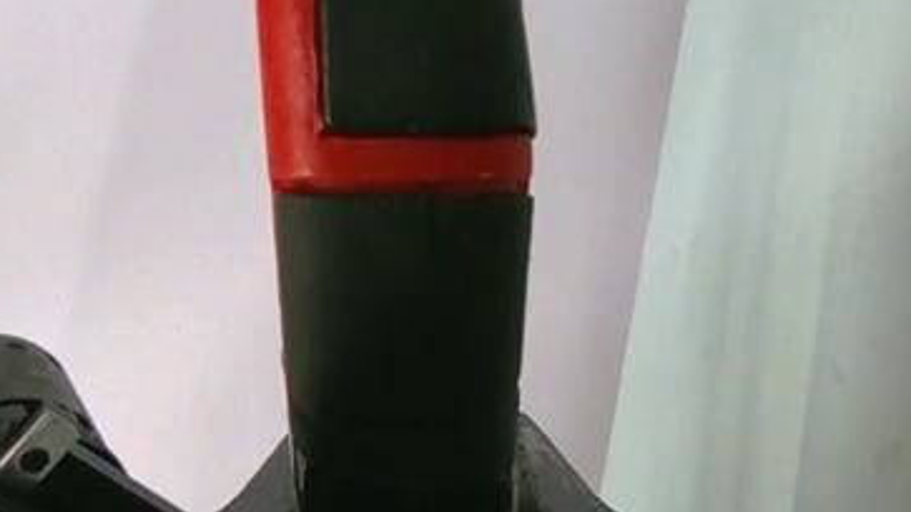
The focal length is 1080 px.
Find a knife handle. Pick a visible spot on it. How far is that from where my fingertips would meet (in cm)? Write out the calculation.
Where the fingertips would meet: at (417, 446), depth ~ 14.9 cm
Knife handle: at (400, 214), depth ~ 8.3 cm
Ahead = object depth - fingertip depth = 8.3 - 14.9 = -6.6 cm
Right of the fingertips ~ -0.1 cm
Down from the fingertips ~ -2.6 cm
Distance = sqrt(ahead**2 + right**2 + down**2) = sqrt((-6.6)**2 + (-0.1)**2 + (-2.6)**2) = 7.1 cm
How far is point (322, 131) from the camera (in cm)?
8.1
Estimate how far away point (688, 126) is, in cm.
82.8
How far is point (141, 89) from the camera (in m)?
0.895
